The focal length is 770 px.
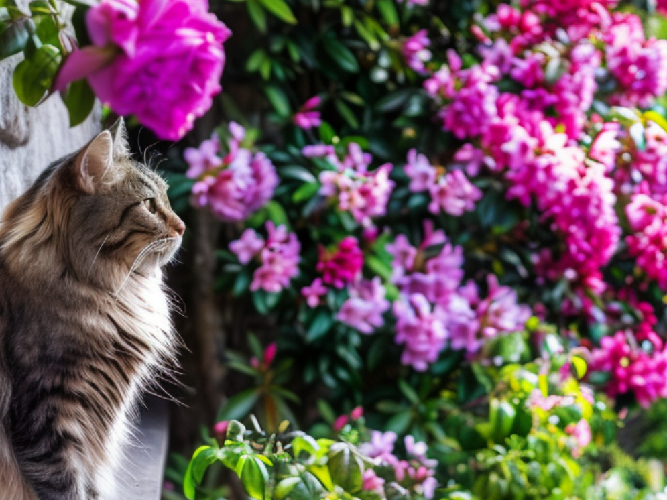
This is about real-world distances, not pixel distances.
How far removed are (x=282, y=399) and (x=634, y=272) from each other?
3.90ft

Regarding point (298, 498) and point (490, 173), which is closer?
point (298, 498)

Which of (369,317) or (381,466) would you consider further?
(369,317)

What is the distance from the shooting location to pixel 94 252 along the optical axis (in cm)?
108

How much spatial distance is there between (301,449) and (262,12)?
1.29 metres

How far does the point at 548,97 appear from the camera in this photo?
7.43 ft

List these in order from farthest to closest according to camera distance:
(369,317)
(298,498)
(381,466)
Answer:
(369,317) → (381,466) → (298,498)

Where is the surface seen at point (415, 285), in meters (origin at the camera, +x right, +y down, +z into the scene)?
(0.24, 0.10, 2.23)

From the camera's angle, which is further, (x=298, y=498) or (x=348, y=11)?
(x=348, y=11)

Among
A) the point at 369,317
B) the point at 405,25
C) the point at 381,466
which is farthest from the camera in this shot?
the point at 405,25

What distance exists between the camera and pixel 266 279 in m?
2.07

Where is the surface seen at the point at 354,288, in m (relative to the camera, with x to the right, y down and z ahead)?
(0.06, 0.11, 2.14)

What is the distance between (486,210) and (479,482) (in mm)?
804

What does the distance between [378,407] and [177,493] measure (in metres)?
0.66

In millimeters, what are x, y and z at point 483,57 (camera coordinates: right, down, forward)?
(479, -615, 2464)

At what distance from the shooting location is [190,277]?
7.83 ft

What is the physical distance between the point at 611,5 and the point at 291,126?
1.18 metres

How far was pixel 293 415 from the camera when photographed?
237cm

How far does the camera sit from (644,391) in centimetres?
227

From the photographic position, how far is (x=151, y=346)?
1.17 metres

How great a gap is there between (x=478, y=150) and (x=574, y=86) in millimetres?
353

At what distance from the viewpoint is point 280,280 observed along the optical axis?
2071 millimetres

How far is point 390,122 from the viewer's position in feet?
7.95
